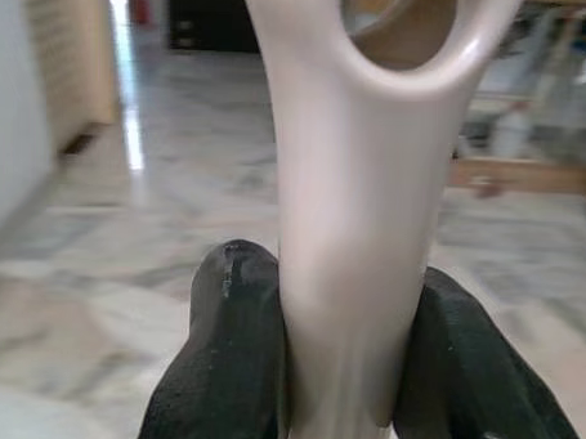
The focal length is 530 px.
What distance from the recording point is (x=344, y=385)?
0.252 ft

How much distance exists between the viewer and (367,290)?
0.220 ft

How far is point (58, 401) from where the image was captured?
94.3 cm

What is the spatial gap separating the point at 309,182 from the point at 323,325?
0.82 inches

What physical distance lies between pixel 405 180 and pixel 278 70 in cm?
1.9

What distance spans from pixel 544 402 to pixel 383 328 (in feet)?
0.07

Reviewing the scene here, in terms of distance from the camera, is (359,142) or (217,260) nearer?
(359,142)

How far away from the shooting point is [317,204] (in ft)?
0.21

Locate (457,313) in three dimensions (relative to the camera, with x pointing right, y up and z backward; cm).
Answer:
(2.4, -1.4, -7.6)

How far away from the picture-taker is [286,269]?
7.1 cm

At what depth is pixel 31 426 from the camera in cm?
89.6

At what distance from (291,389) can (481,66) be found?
0.05 metres

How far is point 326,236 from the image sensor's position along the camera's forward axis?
64mm

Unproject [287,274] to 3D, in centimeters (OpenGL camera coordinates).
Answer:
(-0.1, -0.8, -7.1)

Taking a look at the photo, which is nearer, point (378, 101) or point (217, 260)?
point (378, 101)

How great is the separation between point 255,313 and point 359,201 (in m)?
0.03

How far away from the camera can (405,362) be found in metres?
0.08

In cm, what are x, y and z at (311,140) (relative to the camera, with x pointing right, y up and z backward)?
(0.2, 0.9, -6.0)

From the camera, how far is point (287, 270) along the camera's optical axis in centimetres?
7.1
